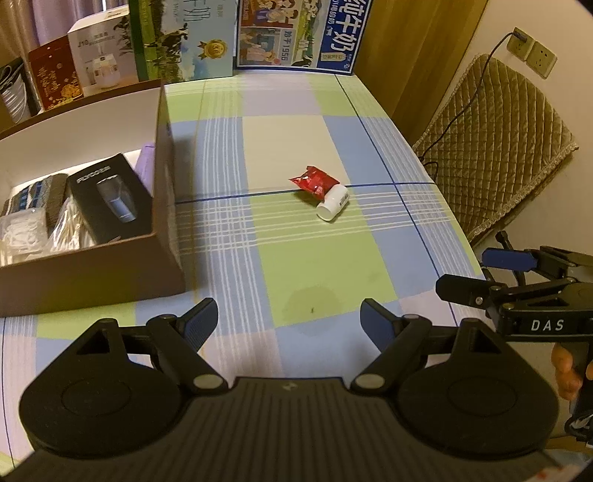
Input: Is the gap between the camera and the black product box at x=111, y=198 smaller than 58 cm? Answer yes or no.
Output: yes
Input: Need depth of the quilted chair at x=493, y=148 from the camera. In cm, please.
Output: approximately 61.5 cm
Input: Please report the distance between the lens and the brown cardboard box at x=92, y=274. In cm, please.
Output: approximately 18.7 cm
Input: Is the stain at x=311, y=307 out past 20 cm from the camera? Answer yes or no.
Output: yes
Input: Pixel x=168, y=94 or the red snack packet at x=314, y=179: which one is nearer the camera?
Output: the red snack packet at x=314, y=179
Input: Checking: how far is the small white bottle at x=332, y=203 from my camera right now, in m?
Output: approximately 0.335 m
